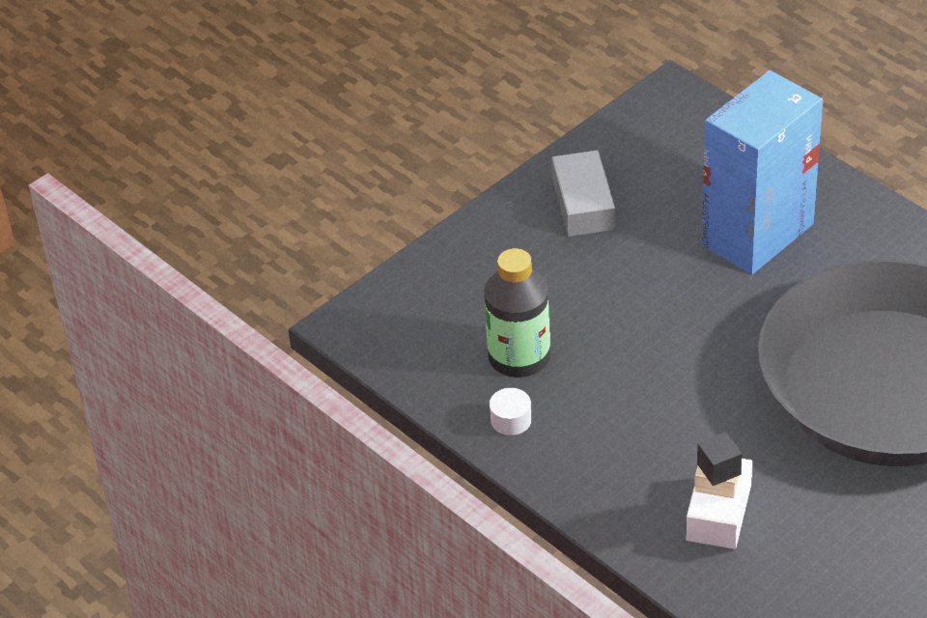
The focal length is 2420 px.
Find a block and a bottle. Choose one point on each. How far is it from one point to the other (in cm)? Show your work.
Block: pixel (719, 514), depth ≈ 207.0 cm
Bottle: pixel (517, 317), depth ≈ 218.4 cm
Offset in the image plane ≈ 24.0 cm
Depth offset = 218.4 - 207.0 = 11.4 cm
Distance = sqrt(offset in the image plane^2 + depth offset^2) = sqrt(24.0^2 + 11.4^2) = 26.6 cm
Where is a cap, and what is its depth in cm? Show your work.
Pixel: (510, 411)
Opposite edges: (510, 388), (510, 435)
Apparent span = 435 - 388 = 47 px
Actual span ≈ 4.3 cm
Distance = focal length * actual span / apparent span = 2420 * 4.3 / 47 = 221.4 cm
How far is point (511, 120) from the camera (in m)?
3.91
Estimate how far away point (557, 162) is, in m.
2.40
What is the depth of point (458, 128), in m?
3.90
